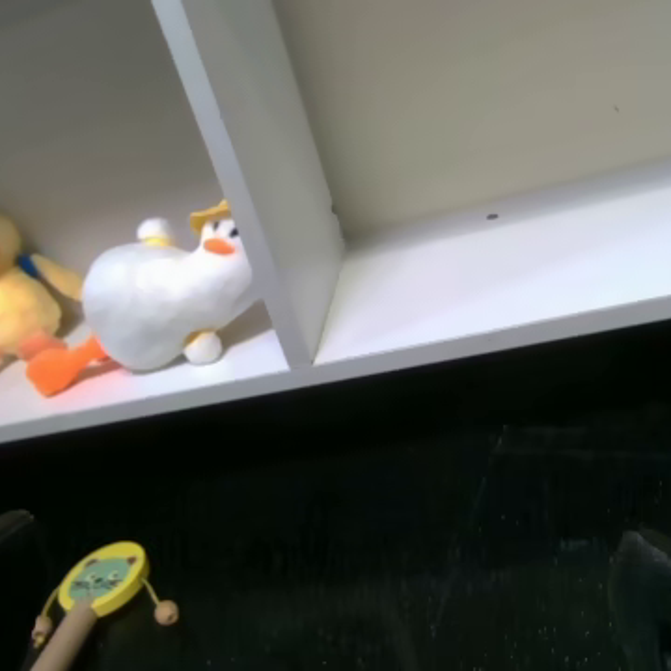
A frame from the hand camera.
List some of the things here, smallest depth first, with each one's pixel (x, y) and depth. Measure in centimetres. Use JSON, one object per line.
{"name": "yellow rattle drum", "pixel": [107, 578], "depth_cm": 33.3}
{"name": "white duck plush toy", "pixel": [148, 302], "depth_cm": 34.4}

